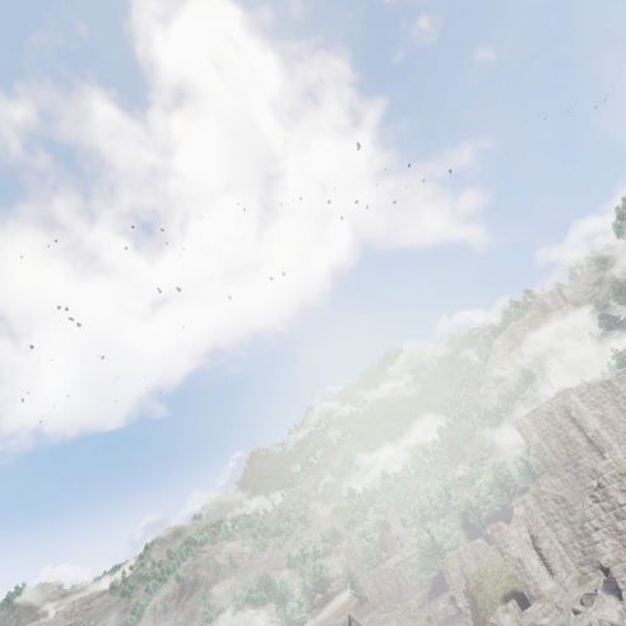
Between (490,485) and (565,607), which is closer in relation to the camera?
(565,607)

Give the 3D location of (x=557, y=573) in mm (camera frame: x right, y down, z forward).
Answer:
(16419, 17512, 26666)

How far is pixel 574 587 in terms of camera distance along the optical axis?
85.9 feet

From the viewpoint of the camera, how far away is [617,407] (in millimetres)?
34691

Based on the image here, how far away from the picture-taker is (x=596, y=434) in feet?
116

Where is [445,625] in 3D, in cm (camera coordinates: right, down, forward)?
(1502, 3540, 4483)

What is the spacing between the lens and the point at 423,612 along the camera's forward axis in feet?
194

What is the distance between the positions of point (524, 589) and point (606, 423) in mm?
17975

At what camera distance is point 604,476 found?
18763mm

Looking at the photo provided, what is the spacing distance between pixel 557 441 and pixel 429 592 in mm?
47106

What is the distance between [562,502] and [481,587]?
9.89m

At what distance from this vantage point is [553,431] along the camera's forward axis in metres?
37.9

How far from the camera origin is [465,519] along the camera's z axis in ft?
245

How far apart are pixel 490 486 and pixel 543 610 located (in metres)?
57.8

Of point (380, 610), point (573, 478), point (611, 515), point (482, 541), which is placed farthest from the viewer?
point (380, 610)

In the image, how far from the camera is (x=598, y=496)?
18.8 metres

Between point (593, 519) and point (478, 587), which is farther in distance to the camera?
point (478, 587)

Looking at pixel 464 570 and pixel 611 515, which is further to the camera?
pixel 464 570

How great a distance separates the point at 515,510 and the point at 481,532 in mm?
52601

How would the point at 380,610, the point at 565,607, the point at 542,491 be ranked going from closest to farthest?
the point at 565,607
the point at 542,491
the point at 380,610

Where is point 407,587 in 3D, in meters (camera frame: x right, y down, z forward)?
(17.32, 50.31, 72.81)

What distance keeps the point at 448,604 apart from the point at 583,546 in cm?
3024

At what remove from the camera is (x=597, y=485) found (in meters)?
18.9
